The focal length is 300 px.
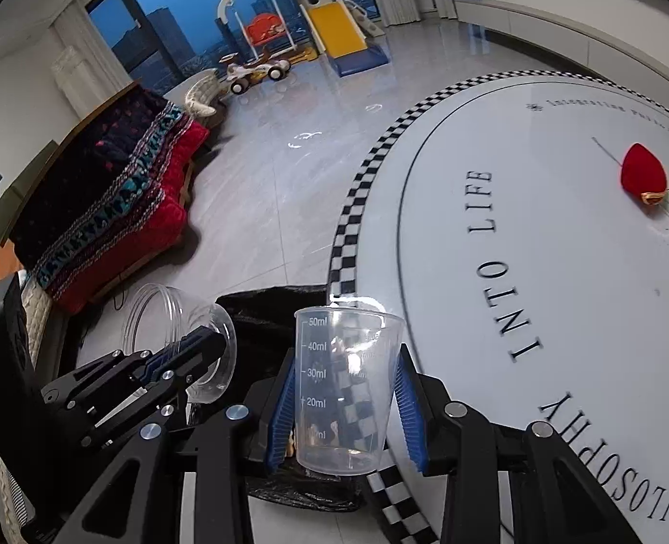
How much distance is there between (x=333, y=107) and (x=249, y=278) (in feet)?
3.30

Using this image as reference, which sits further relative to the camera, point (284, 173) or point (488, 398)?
point (284, 173)

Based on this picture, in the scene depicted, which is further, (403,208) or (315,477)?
(315,477)

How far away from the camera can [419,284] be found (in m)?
0.20

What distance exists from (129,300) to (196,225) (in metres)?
0.43

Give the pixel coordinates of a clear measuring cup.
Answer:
[346,390]

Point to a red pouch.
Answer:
(643, 171)

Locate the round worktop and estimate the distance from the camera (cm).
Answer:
[563, 270], 16.6 cm

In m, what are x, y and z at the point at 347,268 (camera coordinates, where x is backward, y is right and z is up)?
(-0.230, 0.010, 0.002)

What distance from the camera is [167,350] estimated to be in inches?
5.83

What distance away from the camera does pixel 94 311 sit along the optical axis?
1119mm

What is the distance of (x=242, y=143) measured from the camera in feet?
4.70

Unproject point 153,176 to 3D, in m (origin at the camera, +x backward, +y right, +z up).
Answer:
(-0.960, -0.708, 0.377)

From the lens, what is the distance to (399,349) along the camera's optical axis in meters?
0.11

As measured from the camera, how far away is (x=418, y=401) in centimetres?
8.0

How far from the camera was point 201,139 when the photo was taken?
1317 millimetres

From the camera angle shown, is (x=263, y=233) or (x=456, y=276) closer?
(x=456, y=276)

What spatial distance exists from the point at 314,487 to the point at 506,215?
0.41 m

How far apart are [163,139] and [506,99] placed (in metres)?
1.34

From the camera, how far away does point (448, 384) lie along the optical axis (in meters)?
0.16
